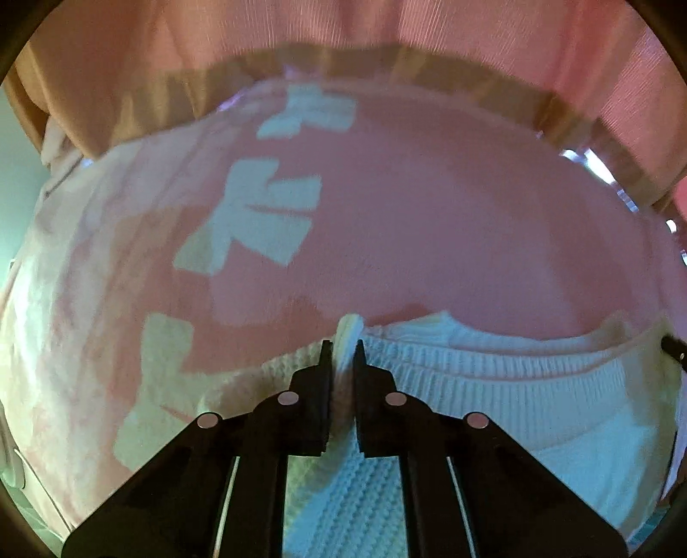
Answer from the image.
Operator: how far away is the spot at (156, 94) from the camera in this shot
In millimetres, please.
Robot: 191 mm
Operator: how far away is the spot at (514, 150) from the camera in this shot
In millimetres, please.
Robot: 236 mm
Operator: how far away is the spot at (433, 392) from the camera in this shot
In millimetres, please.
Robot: 129 mm
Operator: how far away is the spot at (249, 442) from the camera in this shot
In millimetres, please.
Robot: 60 mm
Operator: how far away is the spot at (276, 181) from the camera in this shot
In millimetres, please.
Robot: 199 mm
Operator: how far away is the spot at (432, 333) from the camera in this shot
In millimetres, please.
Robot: 146 mm
